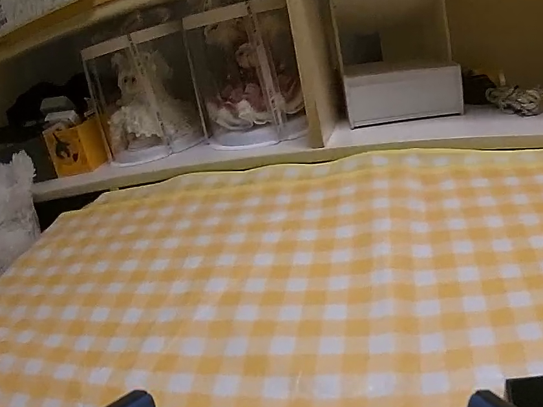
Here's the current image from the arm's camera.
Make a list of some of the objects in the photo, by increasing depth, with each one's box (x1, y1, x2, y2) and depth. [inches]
- small white box: [344, 63, 464, 127]; 25.7 in
- clear display case: [82, 21, 204, 164]; 27.5 in
- yellow box: [43, 114, 108, 177]; 29.8 in

